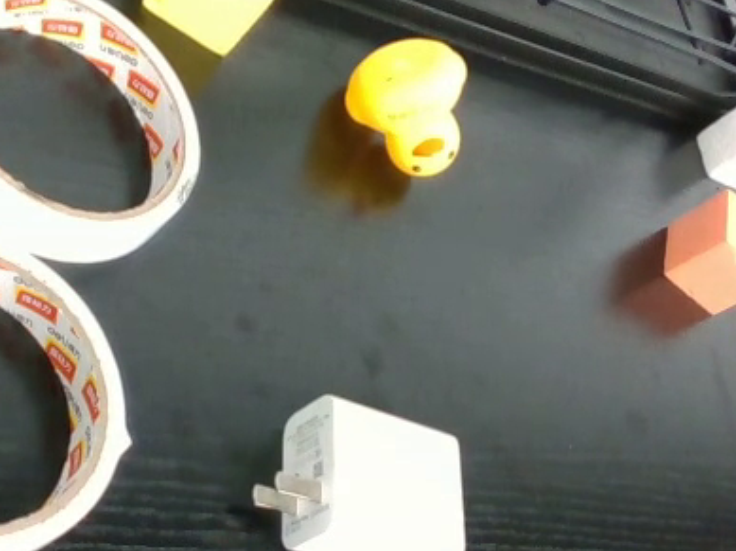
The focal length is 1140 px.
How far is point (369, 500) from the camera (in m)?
0.352
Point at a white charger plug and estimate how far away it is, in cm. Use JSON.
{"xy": [369, 489], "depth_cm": 35.4}
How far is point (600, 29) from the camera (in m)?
0.593
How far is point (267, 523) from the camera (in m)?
0.365
